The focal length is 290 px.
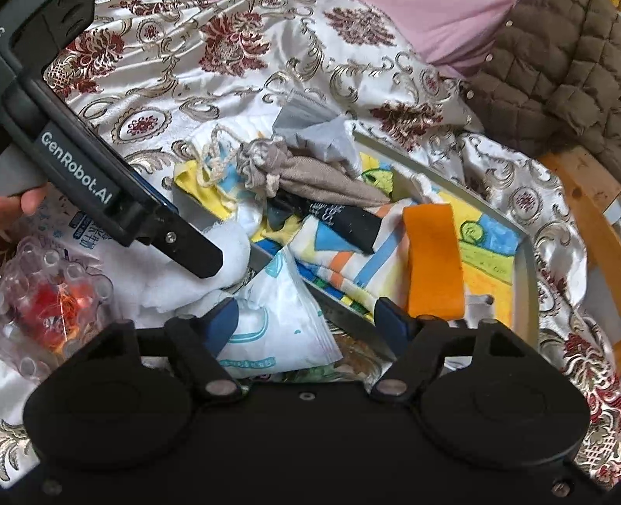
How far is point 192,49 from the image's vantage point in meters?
0.382

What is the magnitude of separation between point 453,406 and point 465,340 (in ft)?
0.117

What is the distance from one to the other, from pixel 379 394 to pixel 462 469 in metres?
0.026

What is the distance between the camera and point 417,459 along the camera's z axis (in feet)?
0.123

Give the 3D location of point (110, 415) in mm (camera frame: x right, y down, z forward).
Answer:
(-41, 33, 40)

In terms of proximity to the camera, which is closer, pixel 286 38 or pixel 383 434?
pixel 383 434

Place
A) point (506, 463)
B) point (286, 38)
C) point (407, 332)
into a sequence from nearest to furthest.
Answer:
point (506, 463) < point (407, 332) < point (286, 38)

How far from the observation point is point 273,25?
42.3cm

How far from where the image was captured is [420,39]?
70.2 cm

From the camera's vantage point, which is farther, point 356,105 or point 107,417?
point 356,105

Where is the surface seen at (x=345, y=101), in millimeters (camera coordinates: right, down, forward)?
(51, -243, 433)

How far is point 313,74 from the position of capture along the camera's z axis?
42.3 centimetres

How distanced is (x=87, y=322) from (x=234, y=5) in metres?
0.611

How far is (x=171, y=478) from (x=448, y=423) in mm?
50

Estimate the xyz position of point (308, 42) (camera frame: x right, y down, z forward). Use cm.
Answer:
(-1.1, -37.8, 43.4)

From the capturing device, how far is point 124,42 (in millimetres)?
311

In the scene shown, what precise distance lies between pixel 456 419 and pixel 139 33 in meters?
0.603

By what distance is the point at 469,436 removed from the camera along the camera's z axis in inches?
1.55

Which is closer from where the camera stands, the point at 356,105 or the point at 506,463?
the point at 506,463

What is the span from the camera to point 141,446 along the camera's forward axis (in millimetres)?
35

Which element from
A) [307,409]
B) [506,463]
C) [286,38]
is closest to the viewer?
[506,463]

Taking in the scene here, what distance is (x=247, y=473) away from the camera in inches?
1.38
